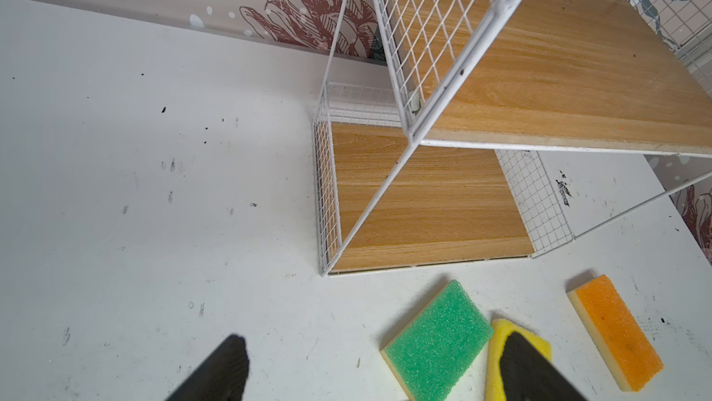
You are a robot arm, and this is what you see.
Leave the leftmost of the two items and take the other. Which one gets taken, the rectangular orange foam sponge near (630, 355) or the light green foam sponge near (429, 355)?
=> the rectangular orange foam sponge
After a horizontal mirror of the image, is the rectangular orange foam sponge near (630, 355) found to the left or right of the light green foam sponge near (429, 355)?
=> left
